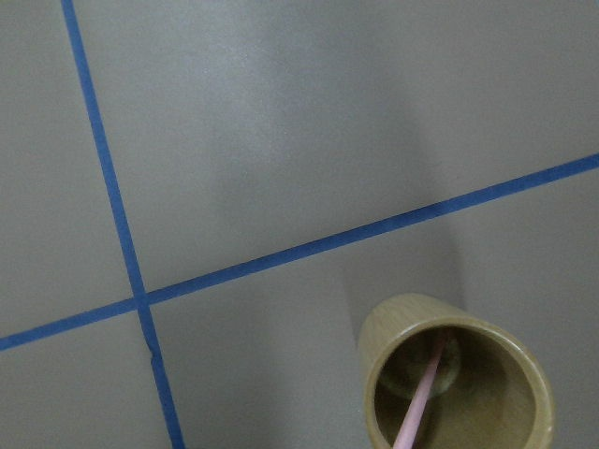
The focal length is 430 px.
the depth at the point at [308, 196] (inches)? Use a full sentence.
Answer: From where the picture was taken, the point at [308, 196] is about 13.0 inches away.
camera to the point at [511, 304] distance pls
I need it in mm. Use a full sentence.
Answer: The point at [511, 304] appears at a camera distance of 312 millimeters.
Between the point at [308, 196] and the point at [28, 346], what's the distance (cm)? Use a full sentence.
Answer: Between the point at [308, 196] and the point at [28, 346], the distance is 25.3 centimeters.
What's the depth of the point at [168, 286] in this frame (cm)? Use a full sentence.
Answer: The distance from the camera to the point at [168, 286] is 33.6 centimeters.
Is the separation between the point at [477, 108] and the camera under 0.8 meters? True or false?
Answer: True
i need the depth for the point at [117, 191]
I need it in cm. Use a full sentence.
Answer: The distance between the lens and the point at [117, 191] is 34.5 centimeters.
